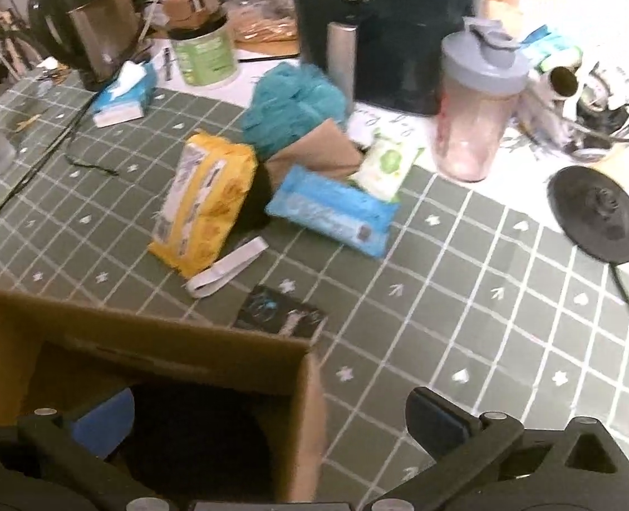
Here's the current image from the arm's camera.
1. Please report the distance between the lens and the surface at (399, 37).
About 42.6 centimetres
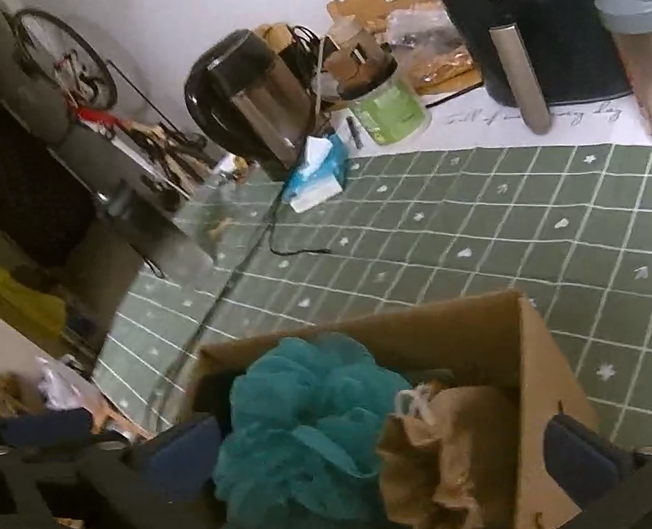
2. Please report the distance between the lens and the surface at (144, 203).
About 76.5 centimetres
